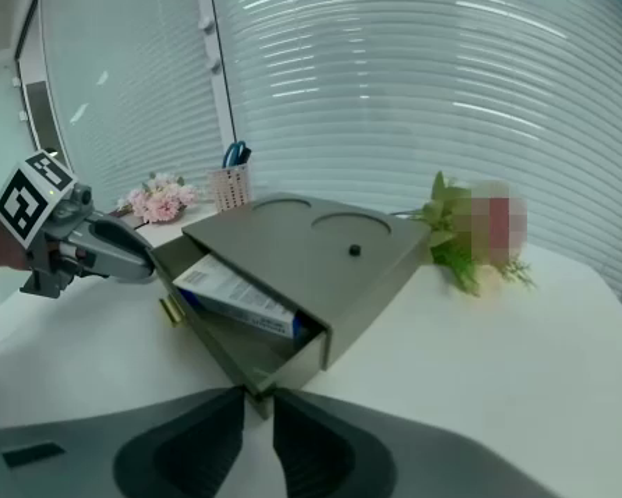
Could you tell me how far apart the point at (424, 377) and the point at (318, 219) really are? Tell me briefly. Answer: About 18.4 centimetres apart.
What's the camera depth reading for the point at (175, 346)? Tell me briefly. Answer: Around 14.0 centimetres.
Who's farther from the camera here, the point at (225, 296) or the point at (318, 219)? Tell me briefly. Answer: the point at (318, 219)
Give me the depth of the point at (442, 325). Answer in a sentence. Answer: The point at (442, 325) sits about 17.3 centimetres away.
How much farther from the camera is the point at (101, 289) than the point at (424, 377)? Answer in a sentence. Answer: It's 6.8 centimetres deeper.
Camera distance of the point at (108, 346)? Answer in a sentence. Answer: It's about 12.6 centimetres away.
